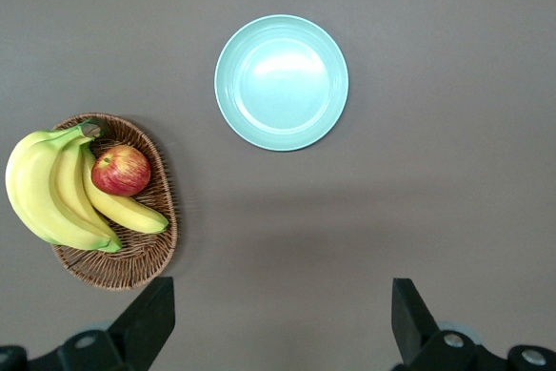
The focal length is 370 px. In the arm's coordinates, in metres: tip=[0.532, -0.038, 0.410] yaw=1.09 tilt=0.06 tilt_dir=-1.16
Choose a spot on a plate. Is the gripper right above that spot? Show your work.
Plate: pixel (280, 84)
Where the gripper would land: (311, 150)
Offset right in the image: about -0.045 m
Offset up in the image: about 0.103 m
Image right, in the arm's axes = (cos(yaw), sin(yaw)) = (cos(1.09), sin(1.09)) = (0.462, 0.887)
Image up, in the arm's axes = (-sin(yaw), cos(yaw)) = (-0.887, 0.462)
Move = offset right * image right + offset up * image up = -0.045 * (0.462, 0.887) + 0.103 * (-0.887, 0.462) = (-0.112, 0.008) m
New position = tip + move = (0.532, -0.038) + (-0.112, 0.008) = (0.420, -0.030) m
Distance to move = sqrt((-0.112)^2 + 0.008^2) = 0.112 m
Lined up (within 0.02 m)? 0.112 >= 0.02, so no
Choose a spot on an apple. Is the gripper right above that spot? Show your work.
Apple: pixel (120, 169)
Where the gripper would land: (311, 150)
Offset right in the image: about -0.264 m
Offset up in the image: about -0.010 m
Image right, in the arm's axes = (cos(yaw), sin(yaw)) = (cos(1.09), sin(1.09)) = (0.462, 0.887)
Image up, in the arm's axes = (-sin(yaw), cos(yaw)) = (-0.887, 0.462)
Move = offset right * image right + offset up * image up = -0.264 * (0.462, 0.887) + (-0.010) * (-0.887, 0.462) = (-0.113, -0.239) m
New position = tip + move = (0.532, -0.038) + (-0.113, -0.239) = (0.419, -0.277) m
Distance to move = sqrt((-0.113)^2 + (-0.239)^2) = 0.264 m
Lined up (within 0.02 m)? 0.264 >= 0.02, so no
